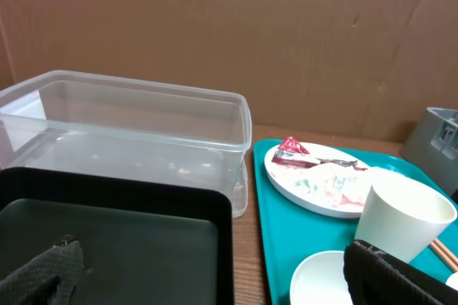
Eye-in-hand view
The black tray seen at (87, 237) is positioned to the gripper's left.
The cup seen at (400, 221) lies ahead of the gripper tips, along the gripper axis, by 13.7 cm.
The along-axis distance from the fingertips to the black tray seen at (87, 237) works out to 15.2 cm.
The side offset from the fingertips to the plate seen at (293, 193) works out to 10.8 cm right.
Laterally, the cup seen at (400, 221) lies away from the gripper tips by 18.0 cm right.
For the fingertips to be even with the plate seen at (293, 193), the arm must advance 24.0 cm.
